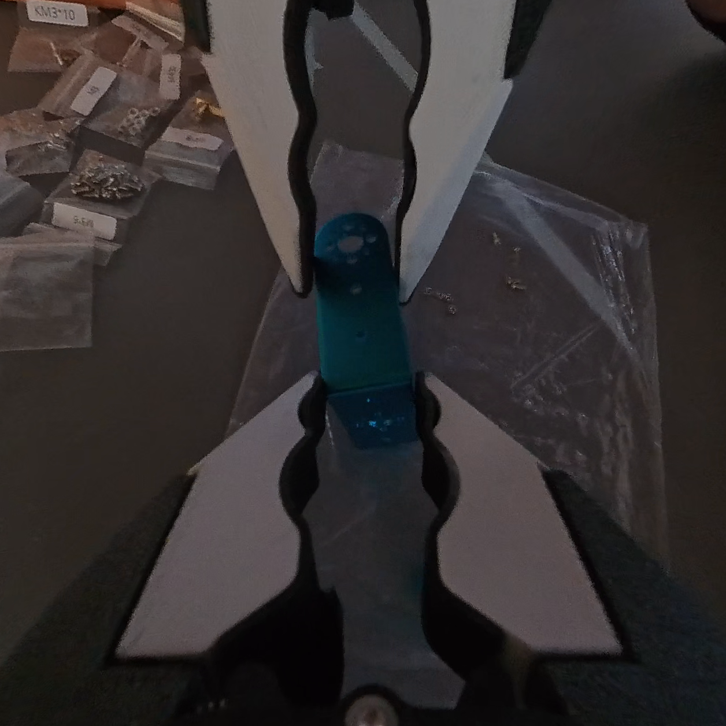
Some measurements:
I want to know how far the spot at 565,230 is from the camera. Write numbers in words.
Two hundred forty-four millimetres
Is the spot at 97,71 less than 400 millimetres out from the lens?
Yes
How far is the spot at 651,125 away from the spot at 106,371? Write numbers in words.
Three hundred twenty-three millimetres
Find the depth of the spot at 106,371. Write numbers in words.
One hundred ninety-three millimetres
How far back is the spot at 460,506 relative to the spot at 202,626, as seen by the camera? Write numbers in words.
Twenty millimetres
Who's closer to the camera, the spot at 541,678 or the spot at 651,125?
The spot at 541,678
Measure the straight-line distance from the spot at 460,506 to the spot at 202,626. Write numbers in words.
Forty-seven millimetres
